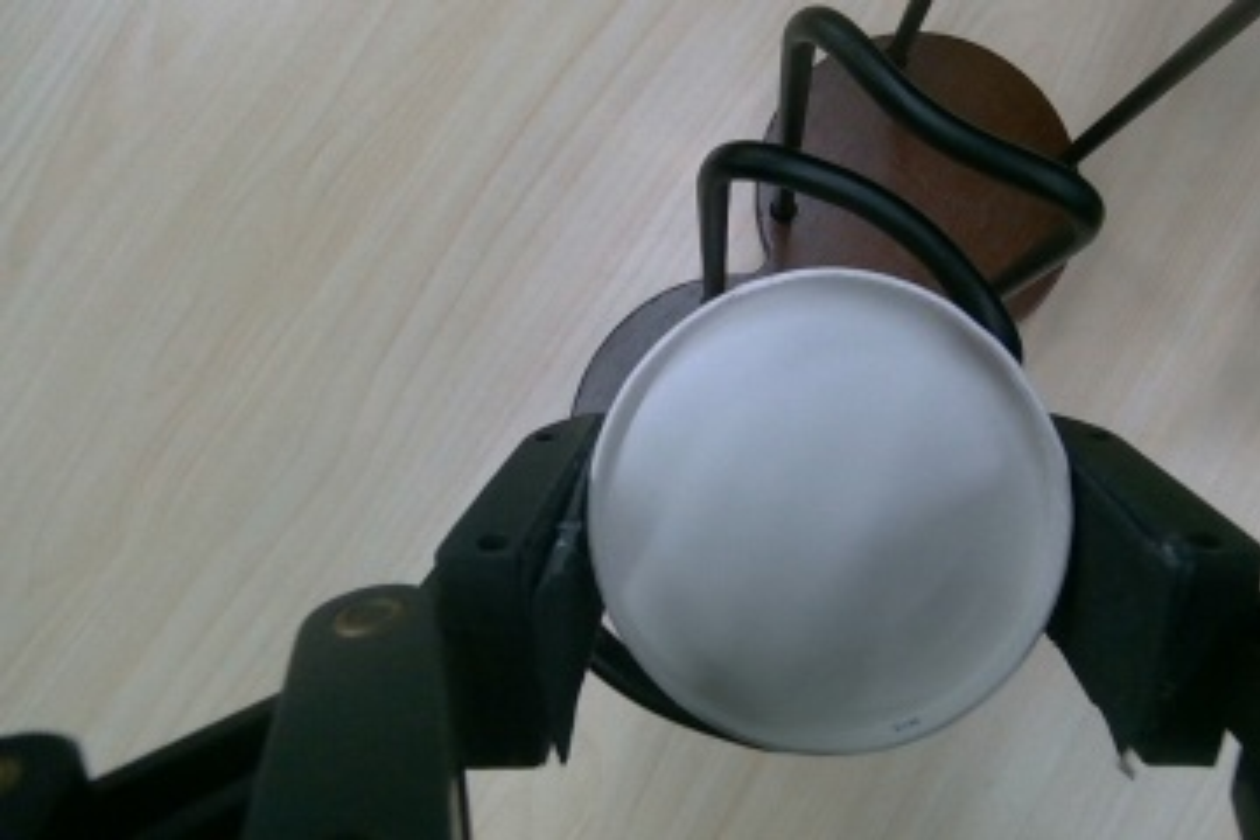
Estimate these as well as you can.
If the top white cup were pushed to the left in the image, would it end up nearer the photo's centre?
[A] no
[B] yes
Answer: [B]
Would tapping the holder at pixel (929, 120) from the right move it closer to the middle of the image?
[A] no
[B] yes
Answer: [B]
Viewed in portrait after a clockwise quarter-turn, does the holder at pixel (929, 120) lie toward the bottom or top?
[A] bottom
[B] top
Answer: [A]
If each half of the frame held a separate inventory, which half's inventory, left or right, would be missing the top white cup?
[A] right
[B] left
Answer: [B]
